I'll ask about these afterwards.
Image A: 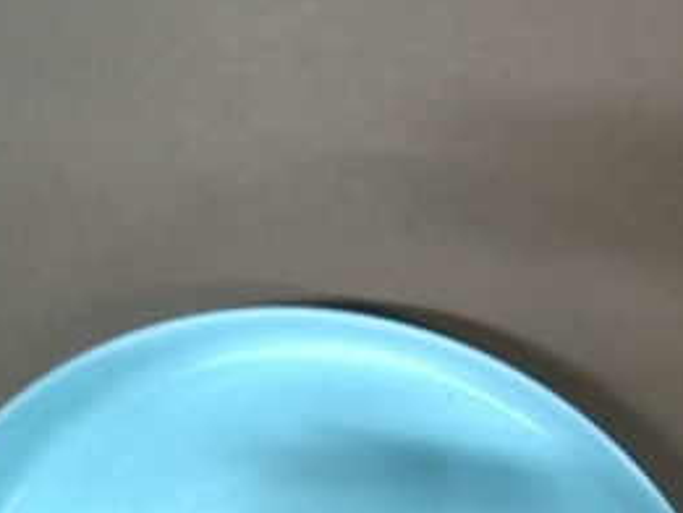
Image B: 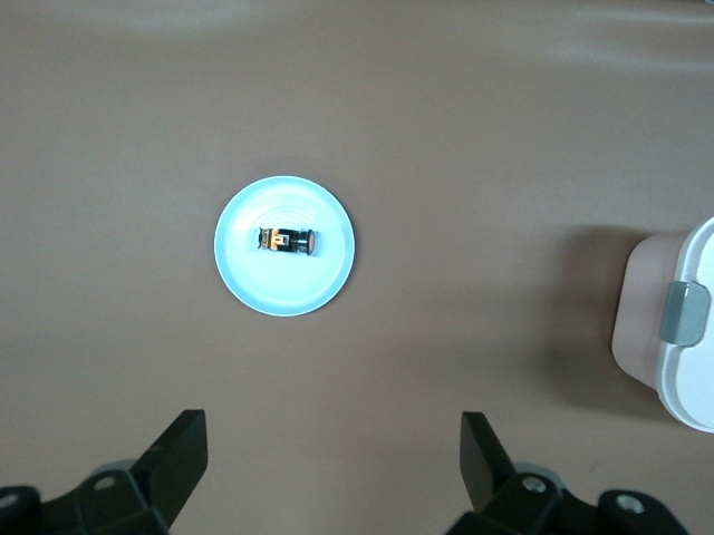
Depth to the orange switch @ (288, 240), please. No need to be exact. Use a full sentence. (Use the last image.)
Measured from the camera, the orange switch @ (288, 240) is 55 cm away.

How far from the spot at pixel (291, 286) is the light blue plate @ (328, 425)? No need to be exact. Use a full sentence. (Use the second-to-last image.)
The 3D distance between the light blue plate @ (328, 425) and the spot at pixel (291, 286) comes to 3 cm.

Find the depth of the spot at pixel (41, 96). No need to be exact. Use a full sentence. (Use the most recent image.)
The depth at the spot at pixel (41, 96) is 58 cm.

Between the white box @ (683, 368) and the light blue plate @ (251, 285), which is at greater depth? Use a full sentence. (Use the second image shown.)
Seen from the camera, of the white box @ (683, 368) and the light blue plate @ (251, 285) the further one is the light blue plate.

